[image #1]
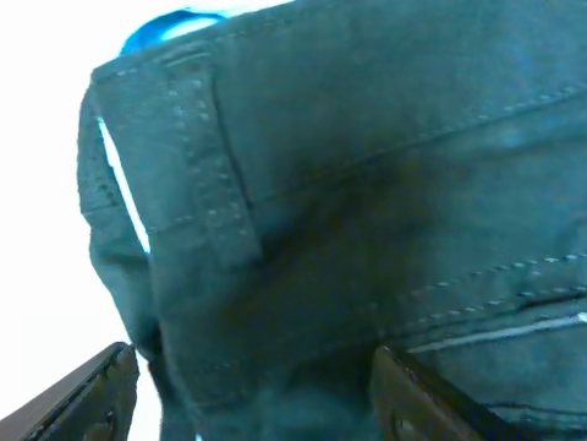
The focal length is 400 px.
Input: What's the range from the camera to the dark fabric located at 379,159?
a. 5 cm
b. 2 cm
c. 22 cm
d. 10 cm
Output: d
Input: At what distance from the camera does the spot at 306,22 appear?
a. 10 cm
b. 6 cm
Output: a
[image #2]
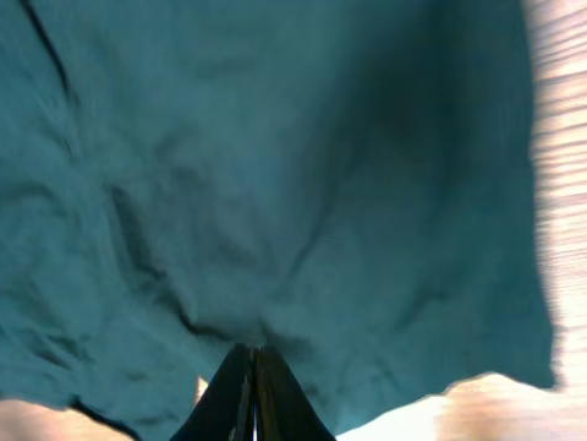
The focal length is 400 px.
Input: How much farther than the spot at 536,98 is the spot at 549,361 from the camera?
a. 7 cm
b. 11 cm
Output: a
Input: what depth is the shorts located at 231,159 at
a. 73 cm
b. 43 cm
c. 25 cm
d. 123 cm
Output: c
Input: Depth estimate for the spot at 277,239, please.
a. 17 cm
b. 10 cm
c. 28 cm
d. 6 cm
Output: c
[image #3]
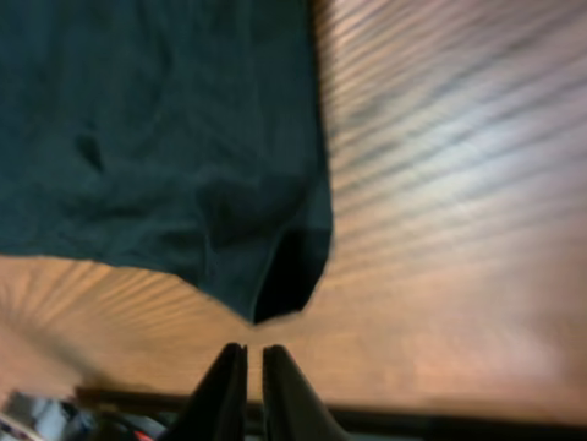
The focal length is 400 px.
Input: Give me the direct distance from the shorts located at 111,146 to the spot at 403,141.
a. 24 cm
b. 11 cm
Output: b
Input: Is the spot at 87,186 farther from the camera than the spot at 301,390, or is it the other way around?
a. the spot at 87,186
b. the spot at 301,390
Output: a
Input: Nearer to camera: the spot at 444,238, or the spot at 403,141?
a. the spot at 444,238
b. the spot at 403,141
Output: b
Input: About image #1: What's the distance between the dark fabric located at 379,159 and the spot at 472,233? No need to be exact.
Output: 3 cm.
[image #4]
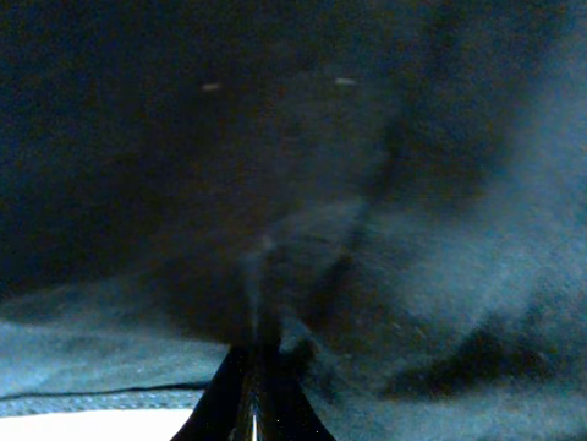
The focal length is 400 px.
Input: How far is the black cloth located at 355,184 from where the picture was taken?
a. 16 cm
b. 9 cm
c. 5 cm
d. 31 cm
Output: b
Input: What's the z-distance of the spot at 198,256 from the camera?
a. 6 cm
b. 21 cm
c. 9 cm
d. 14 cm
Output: c
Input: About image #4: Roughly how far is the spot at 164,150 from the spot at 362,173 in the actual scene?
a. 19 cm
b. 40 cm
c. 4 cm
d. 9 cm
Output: c
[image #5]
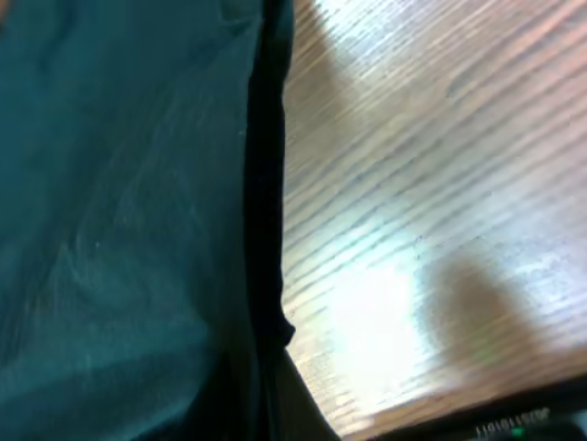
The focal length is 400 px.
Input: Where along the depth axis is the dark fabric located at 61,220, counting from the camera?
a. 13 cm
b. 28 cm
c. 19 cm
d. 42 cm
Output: b
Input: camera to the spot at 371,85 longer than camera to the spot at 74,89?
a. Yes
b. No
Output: b
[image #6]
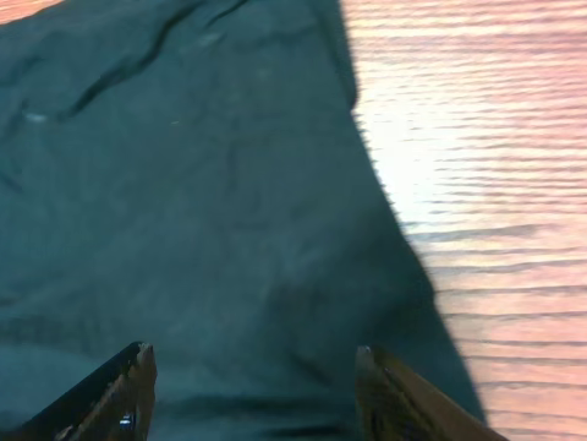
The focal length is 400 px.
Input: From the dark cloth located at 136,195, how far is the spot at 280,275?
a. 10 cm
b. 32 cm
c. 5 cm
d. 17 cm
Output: a
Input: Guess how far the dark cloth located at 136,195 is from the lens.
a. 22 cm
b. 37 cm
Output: a
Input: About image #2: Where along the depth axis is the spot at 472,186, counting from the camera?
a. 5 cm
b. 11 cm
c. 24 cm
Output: c
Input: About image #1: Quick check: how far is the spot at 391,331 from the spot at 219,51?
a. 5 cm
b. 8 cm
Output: b
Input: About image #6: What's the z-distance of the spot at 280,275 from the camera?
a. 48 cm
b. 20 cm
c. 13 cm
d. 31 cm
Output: b
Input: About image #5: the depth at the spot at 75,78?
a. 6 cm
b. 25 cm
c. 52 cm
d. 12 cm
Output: b
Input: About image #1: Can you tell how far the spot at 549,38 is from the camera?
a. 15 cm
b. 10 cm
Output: b
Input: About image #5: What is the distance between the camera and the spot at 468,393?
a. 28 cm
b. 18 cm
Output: a
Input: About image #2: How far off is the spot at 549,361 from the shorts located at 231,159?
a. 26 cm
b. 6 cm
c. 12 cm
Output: a
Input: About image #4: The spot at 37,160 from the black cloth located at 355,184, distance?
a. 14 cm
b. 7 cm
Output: b
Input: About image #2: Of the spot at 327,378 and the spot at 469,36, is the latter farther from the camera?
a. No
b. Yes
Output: a
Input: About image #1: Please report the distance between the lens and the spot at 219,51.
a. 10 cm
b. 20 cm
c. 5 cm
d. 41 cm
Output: a
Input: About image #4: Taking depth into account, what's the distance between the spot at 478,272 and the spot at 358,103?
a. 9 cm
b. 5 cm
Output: b
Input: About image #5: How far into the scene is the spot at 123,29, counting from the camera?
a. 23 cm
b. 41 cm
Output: a
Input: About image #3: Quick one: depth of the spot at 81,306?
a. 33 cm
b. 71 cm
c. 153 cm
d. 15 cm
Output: a
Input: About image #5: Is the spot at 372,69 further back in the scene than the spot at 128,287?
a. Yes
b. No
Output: b
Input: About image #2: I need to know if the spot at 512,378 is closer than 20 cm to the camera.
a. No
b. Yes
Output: a
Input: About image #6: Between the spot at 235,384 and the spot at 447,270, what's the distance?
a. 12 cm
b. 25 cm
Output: a
